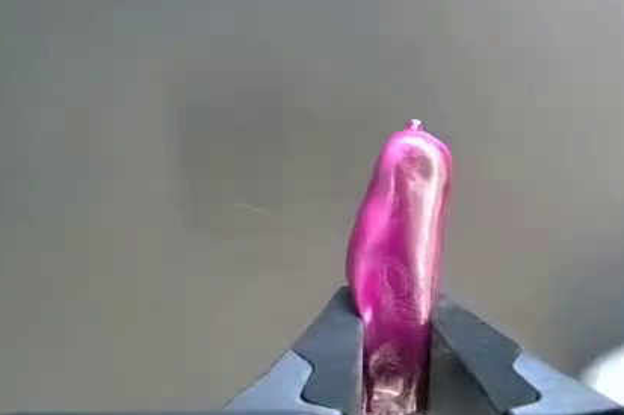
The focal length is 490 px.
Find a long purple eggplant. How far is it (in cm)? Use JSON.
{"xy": [393, 261], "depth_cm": 9.0}
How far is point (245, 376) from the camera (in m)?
0.232
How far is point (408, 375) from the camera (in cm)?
9.1
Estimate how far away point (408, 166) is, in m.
0.090
